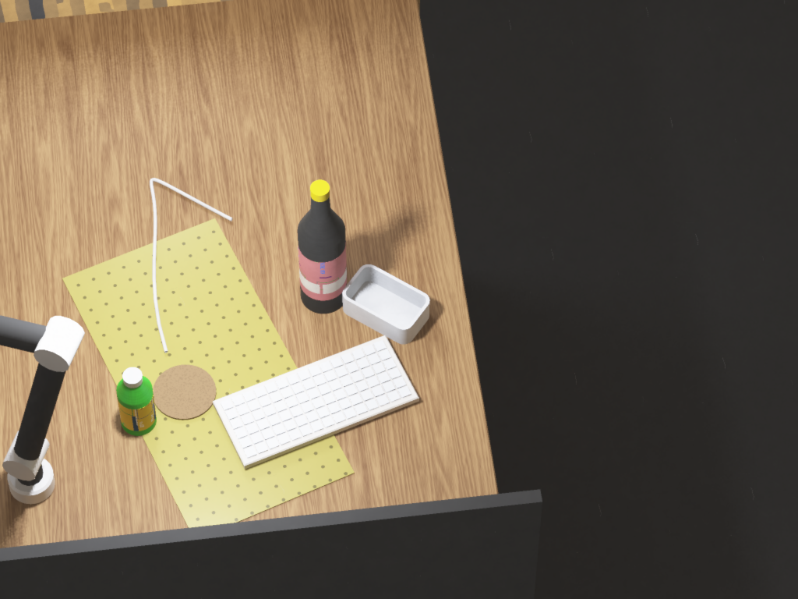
Camera distance of the keyboard at 315,402? Round it.
4.6 m
Depth estimate for the bottle at 135,402, please. Round it.
4.5 m
If you stretched a string from the bottle at 135,402 straight to the tray at 386,304, how long would it be? Round it.
0.5 m
